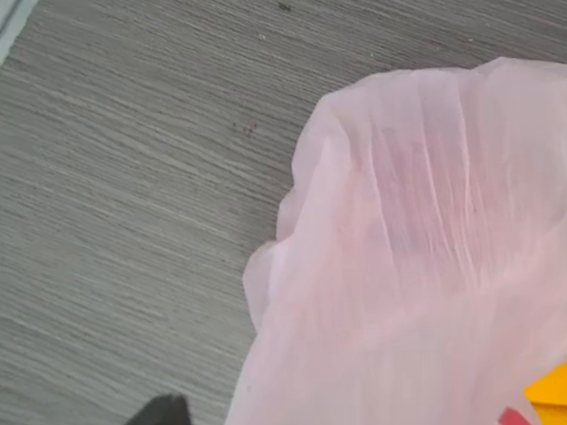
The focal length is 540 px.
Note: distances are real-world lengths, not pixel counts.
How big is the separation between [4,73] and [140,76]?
0.270 feet

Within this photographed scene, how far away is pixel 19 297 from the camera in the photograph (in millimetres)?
353

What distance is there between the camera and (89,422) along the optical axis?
0.337 metres

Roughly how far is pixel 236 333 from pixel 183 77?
0.486 ft

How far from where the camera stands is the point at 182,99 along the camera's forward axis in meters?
0.351

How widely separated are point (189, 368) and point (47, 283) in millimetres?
93

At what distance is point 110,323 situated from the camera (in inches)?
13.46

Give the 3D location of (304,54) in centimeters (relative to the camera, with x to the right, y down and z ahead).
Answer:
(1.4, -9.6, 34.1)

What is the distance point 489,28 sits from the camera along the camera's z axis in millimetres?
322

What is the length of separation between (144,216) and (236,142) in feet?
0.213

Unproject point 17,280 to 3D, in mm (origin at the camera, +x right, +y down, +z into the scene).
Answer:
(-142, 31, 354)

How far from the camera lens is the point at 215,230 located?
338 mm

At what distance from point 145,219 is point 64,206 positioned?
4.7cm

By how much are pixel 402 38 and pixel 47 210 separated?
23.2cm

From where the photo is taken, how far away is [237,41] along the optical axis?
35.0 cm

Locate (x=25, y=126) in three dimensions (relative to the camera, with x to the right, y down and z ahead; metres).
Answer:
(-0.149, -0.052, 0.366)

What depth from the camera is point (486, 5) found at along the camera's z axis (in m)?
0.324

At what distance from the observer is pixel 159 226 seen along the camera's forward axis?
13.54 inches
